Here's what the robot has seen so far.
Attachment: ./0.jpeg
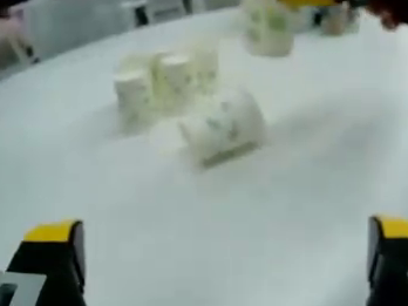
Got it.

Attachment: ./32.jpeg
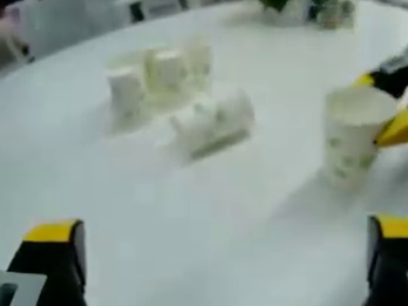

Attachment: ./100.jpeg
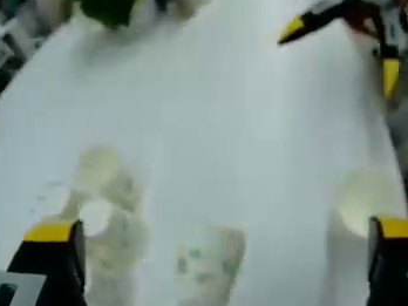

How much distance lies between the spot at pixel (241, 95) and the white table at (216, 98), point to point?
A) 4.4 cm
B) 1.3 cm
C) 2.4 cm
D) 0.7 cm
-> A
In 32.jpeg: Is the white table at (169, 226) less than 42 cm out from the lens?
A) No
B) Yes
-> B
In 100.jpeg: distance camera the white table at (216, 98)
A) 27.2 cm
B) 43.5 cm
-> B
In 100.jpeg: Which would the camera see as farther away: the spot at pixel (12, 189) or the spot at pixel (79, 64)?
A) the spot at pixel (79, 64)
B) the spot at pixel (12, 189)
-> A
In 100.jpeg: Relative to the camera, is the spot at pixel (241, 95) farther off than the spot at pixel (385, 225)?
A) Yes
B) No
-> A
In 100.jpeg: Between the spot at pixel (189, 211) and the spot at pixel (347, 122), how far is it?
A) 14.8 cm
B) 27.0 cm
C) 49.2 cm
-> B
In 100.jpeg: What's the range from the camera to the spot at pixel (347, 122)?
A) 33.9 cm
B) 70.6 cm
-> A
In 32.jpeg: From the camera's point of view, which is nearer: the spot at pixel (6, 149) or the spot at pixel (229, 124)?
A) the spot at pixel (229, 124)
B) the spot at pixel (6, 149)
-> A
